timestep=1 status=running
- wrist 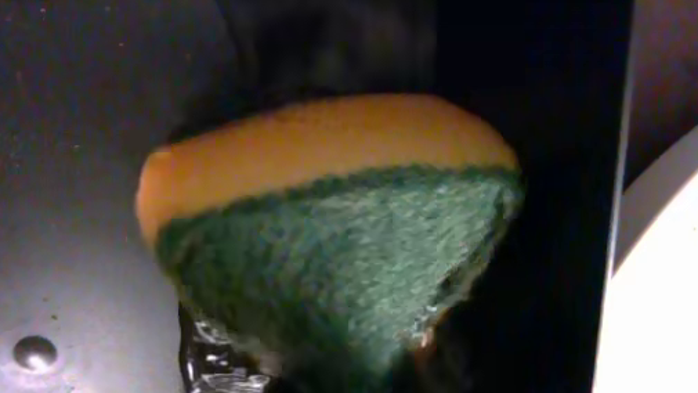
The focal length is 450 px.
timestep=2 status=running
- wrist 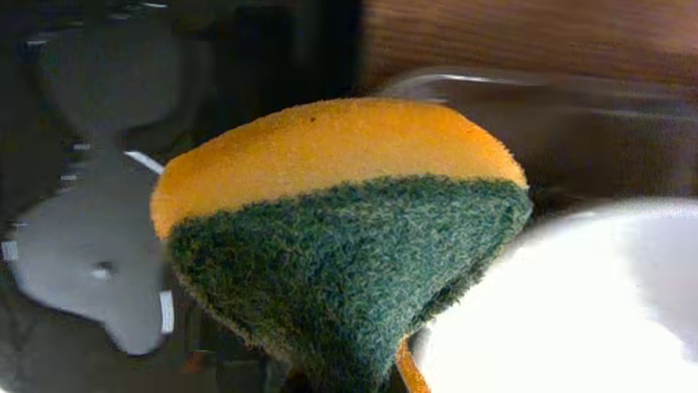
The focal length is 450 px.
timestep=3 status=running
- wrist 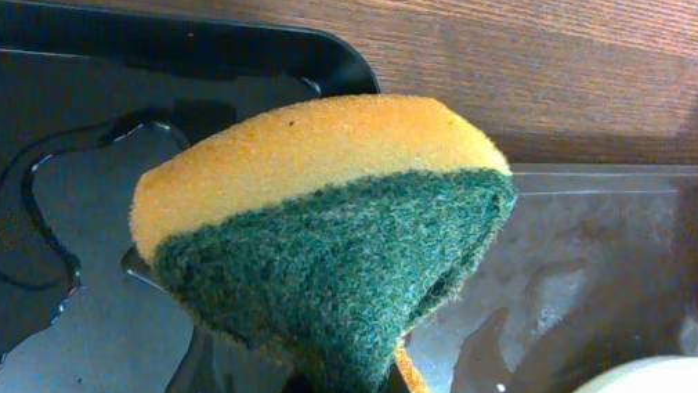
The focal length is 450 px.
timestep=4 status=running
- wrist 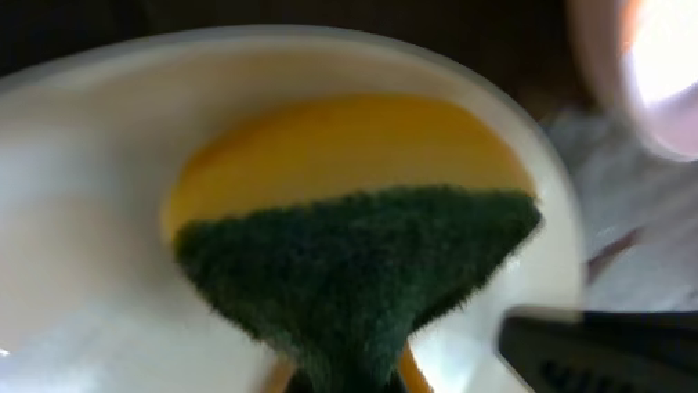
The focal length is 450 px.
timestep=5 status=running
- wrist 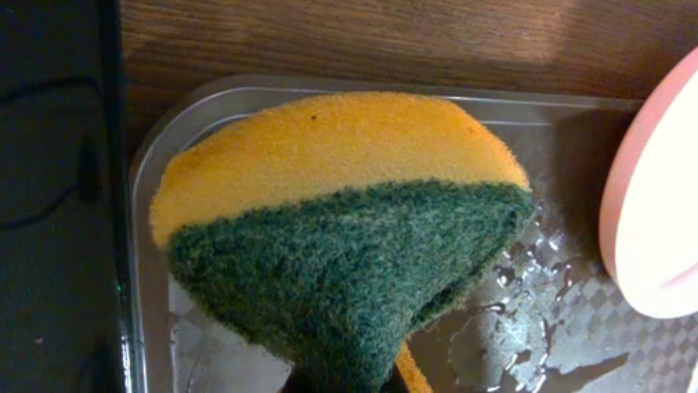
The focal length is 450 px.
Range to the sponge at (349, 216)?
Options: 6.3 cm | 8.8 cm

6.3 cm

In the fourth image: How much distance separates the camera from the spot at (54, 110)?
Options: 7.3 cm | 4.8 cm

7.3 cm

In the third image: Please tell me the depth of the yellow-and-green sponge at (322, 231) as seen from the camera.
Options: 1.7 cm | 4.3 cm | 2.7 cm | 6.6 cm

6.6 cm

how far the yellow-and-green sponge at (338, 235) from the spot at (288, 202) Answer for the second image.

0.9 cm

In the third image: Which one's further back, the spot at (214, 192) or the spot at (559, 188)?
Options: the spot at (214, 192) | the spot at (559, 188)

the spot at (559, 188)

